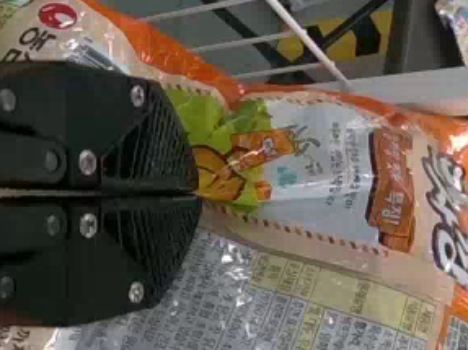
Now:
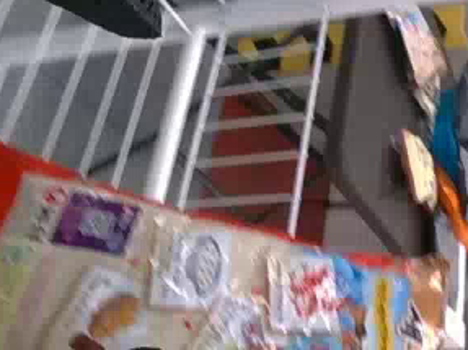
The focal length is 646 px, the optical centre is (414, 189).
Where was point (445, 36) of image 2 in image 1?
out of view
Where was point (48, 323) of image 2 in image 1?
out of view
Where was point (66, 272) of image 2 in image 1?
out of view
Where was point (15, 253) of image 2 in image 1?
out of view
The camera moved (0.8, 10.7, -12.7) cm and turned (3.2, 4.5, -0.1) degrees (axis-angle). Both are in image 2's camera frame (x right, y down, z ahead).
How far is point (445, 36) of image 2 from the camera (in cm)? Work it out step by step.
Same point in image 1: out of view, so can't triangulate
Estimated depth: about 196.4 cm
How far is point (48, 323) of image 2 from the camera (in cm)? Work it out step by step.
Same point in image 1: out of view, so can't triangulate
Estimated depth: about 24.4 cm
